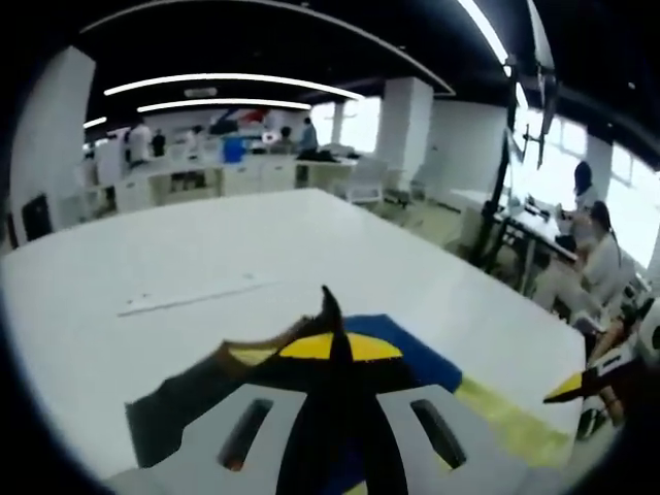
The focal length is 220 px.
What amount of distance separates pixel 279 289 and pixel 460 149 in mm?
4409

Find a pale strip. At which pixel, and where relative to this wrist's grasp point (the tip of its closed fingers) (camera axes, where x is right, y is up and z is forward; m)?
[196, 299], offset (-0.222, -0.038, 0.161)

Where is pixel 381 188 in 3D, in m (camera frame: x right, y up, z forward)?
(0.504, 0.654, 2.510)

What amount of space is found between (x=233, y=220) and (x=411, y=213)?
3437 mm

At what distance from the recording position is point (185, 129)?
3.970 m

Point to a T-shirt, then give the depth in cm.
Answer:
(407, 351), 24.2 cm

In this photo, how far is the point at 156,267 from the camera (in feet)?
1.082

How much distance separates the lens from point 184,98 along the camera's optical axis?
3.461 m

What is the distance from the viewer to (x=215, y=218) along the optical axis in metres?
0.592

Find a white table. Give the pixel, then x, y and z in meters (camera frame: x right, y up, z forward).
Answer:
[206, 268], at (-0.251, -0.048, 0.362)

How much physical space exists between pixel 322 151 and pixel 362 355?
8.585ft

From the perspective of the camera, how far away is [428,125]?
3611 mm

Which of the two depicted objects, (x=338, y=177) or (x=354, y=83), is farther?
(x=354, y=83)

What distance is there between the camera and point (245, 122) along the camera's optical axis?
4776mm

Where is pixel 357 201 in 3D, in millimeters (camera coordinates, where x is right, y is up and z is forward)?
(207, 461, 2381)

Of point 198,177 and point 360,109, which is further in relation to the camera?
point 360,109

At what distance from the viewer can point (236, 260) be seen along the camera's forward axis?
0.405m

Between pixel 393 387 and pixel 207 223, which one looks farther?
pixel 207 223

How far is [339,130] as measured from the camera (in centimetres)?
519.8

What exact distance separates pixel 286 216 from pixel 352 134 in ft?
16.505
